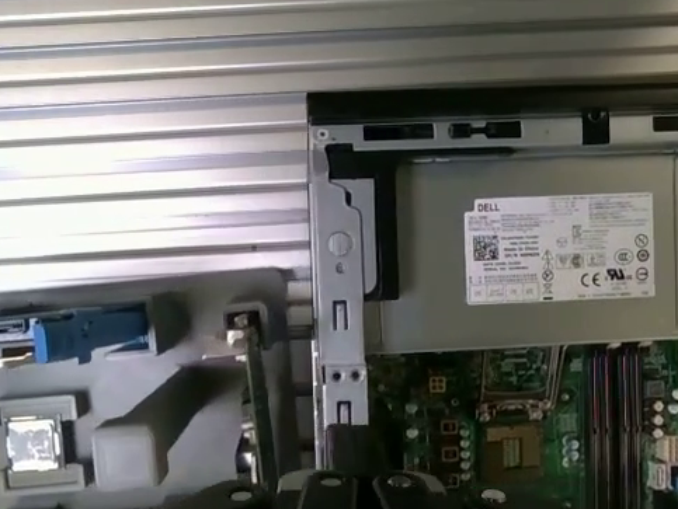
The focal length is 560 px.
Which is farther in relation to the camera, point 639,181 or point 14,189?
point 14,189

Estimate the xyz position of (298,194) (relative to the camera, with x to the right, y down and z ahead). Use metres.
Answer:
(-0.028, -0.041, 0.380)

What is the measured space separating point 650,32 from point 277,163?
0.888 feet

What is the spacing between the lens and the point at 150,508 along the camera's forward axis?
35.7cm

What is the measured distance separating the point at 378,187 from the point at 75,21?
0.935ft

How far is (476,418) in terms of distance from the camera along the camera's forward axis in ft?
1.186

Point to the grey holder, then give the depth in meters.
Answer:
(132, 355), 0.329 meters

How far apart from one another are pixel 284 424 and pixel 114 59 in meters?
0.273

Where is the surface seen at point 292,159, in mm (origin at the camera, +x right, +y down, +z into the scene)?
(-32, -64, 380)

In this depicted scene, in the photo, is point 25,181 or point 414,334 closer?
point 414,334

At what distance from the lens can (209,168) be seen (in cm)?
37.7

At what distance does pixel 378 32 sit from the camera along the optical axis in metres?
0.385

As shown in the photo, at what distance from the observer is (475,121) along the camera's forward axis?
0.713 ft

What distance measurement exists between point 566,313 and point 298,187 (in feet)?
0.677

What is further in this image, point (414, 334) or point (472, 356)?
point (472, 356)

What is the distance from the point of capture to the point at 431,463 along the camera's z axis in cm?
36.1

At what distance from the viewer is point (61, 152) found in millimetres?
372

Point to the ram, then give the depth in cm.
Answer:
[254, 400], 29.6 cm

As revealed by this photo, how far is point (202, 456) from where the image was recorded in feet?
1.193
